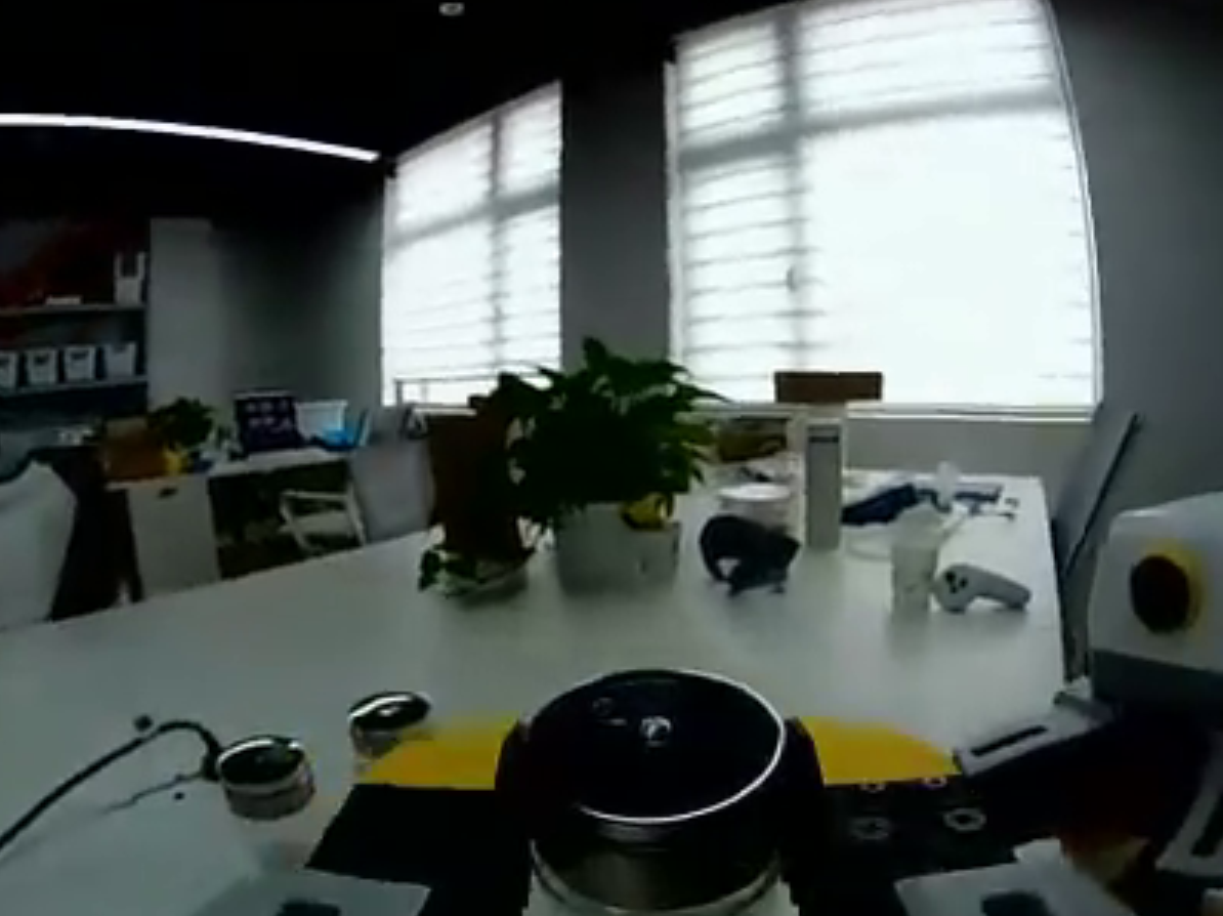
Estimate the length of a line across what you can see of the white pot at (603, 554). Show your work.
Actual span ≈ 18.6 cm
Edges: (554, 548), (677, 548)
Span in the image = 677 - 554 = 123 px
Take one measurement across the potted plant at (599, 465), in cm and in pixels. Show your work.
Actual span ≈ 30.8 cm
Edges: (515, 487), (712, 438)
Span in the image = √((712 - 515)² + (487 - 438)²) = 203 px
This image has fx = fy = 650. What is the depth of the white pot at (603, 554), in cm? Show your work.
Distance from the camera = focal length × actual span / span in the image = 650 × 18.6 / 123 = 98.3 cm
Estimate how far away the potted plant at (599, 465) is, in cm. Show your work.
Distance from the camera = focal length × actual span / span in the image = 650 × 30.8 / 203 = 98.6 cm
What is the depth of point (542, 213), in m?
3.160
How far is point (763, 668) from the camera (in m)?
0.648
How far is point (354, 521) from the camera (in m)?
2.221
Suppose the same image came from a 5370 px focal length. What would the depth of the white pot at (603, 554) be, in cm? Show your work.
Distance from the camera = focal length × actual span / span in the image = 5370 × 18.6 / 123 = 812.0 cm
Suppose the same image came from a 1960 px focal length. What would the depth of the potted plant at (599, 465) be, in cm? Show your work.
Distance from the camera = focal length × actual span / span in the image = 1960 × 30.8 / 203 = 297.4 cm
